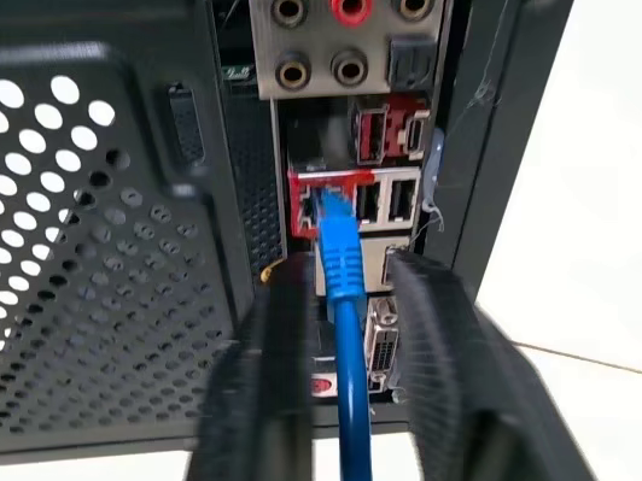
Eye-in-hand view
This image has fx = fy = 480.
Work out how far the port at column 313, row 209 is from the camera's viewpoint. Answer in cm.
12.0

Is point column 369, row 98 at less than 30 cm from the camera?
yes

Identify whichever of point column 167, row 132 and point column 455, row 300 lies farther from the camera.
point column 167, row 132

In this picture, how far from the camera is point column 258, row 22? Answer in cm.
8.8

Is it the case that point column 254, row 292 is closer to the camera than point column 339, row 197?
no

